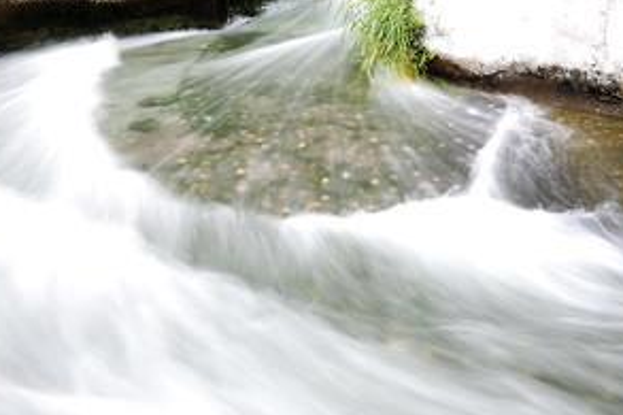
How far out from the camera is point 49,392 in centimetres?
330

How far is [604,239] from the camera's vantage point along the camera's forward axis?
408cm

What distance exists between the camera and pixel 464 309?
12.1 ft

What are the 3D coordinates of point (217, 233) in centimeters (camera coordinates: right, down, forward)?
(-48, 13, 435)

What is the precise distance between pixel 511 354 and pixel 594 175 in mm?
1708

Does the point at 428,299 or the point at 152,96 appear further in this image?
the point at 152,96

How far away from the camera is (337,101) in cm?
593

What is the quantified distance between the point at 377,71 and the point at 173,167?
1.95m

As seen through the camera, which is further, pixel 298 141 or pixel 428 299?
pixel 298 141

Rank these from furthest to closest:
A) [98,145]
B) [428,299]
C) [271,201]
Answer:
[98,145], [271,201], [428,299]

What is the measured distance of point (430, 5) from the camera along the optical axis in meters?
5.79

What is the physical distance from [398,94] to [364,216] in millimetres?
1734

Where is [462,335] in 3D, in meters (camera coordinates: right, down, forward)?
(0.66, 0.55, 3.50)

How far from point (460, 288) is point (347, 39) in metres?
3.66

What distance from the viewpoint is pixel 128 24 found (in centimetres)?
759

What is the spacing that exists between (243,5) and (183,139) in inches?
119

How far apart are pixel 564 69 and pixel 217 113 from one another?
8.01ft

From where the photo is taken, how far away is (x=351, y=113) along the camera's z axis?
569cm

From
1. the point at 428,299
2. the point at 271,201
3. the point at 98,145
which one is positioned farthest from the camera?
the point at 98,145

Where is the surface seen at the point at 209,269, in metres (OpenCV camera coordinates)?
(-0.49, 0.30, 4.08)

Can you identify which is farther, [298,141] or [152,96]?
[152,96]

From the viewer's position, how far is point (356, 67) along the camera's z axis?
647 centimetres

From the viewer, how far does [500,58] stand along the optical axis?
5.57m
